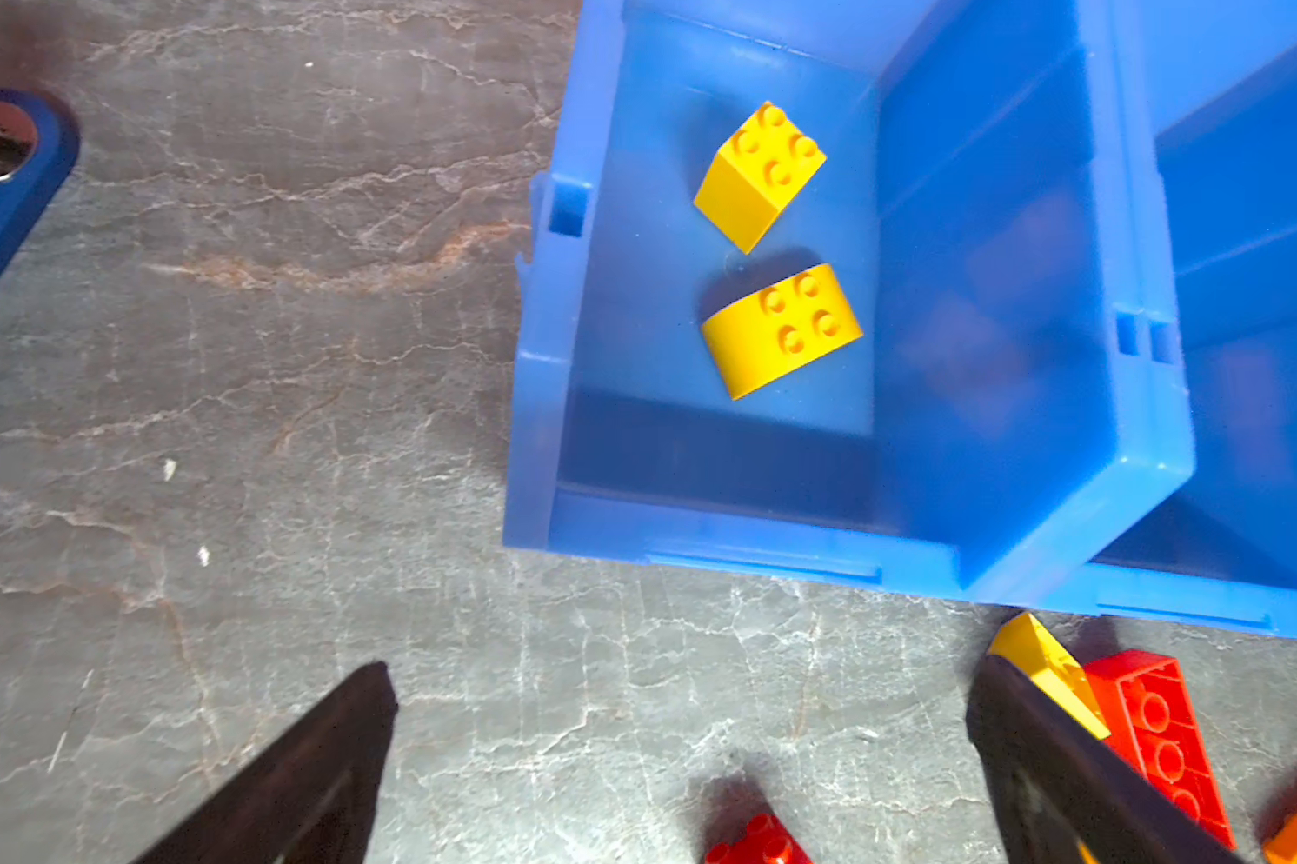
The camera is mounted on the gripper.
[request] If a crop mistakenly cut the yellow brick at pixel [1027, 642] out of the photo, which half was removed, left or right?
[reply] right
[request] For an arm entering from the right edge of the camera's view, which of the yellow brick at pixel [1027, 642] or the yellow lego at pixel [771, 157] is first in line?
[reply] the yellow brick
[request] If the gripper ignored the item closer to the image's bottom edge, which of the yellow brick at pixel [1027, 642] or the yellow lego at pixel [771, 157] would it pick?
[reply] the yellow lego
